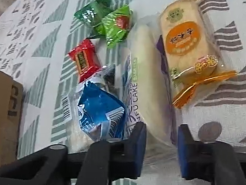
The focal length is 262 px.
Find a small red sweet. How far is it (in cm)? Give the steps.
Location: (84, 59)
Edges: (74, 63), (96, 55)
Size in the image = √((96 - 74)² + (63 - 55)²) = 23 px
Actual size ≈ 2.6 cm
Distance from the camera = focal length · actual size / size in the image = 262 · 2.6 / 23 = 29.6 cm
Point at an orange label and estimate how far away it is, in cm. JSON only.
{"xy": [182, 36], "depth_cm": 19.6}
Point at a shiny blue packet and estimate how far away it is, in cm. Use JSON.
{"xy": [99, 112], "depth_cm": 17.1}
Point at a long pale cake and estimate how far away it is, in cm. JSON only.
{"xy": [148, 81], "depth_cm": 18.0}
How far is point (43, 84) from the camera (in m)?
0.330
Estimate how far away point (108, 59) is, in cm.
27.2
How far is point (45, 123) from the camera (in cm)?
28.5
